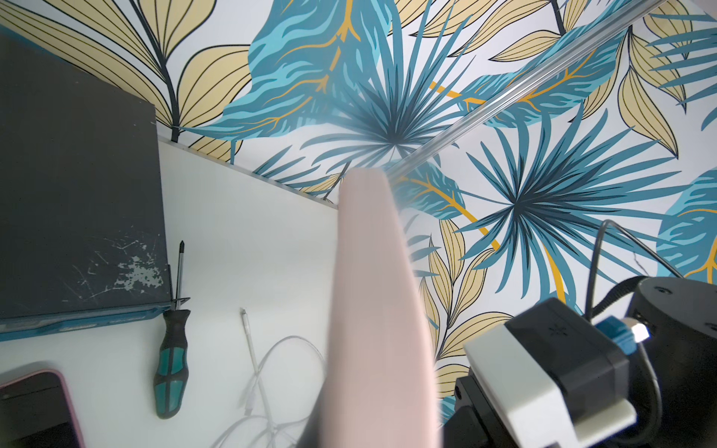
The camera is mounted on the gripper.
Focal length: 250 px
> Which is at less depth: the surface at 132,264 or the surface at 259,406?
the surface at 132,264
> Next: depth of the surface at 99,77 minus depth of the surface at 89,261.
9.4 cm
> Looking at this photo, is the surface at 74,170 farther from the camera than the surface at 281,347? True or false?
false
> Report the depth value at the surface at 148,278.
27.2 cm
